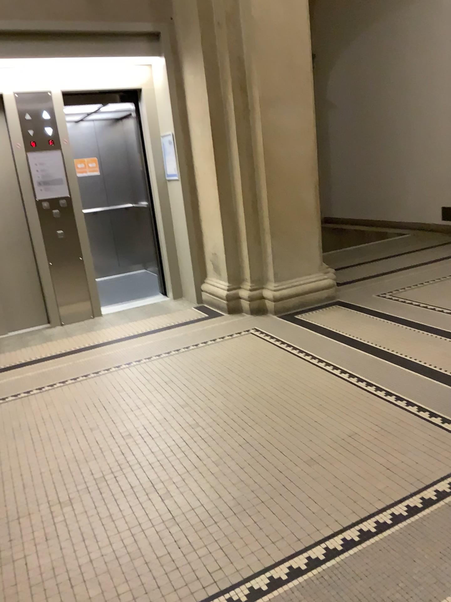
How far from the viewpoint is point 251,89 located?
13.9ft

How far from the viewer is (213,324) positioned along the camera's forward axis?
14.5 ft

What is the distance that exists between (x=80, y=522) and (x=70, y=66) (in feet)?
13.3

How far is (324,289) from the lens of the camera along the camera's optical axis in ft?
16.0

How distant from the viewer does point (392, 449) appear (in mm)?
2346

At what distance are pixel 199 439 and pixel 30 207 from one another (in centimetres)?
319

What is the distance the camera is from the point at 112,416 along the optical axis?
9.85 ft

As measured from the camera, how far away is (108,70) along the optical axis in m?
4.78

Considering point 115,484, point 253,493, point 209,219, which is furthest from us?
point 209,219

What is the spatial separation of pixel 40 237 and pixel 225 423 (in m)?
2.98

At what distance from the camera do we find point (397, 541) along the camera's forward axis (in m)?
1.80

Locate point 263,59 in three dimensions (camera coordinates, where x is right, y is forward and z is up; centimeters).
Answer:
(32, 418, 197)

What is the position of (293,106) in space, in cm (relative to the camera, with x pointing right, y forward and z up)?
(61, 443, 167)

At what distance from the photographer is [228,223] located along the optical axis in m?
4.75

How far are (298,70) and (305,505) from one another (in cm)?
371

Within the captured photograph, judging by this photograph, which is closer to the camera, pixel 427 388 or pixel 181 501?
pixel 181 501

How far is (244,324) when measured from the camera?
434cm

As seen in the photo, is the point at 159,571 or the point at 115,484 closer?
the point at 159,571

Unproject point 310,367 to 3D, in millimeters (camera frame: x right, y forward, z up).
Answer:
(580, 3385, -490)

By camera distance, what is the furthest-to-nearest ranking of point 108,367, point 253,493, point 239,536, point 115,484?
1. point 108,367
2. point 115,484
3. point 253,493
4. point 239,536

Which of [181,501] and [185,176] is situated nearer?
[181,501]

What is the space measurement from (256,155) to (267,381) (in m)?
2.11

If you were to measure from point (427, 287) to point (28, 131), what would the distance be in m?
4.03
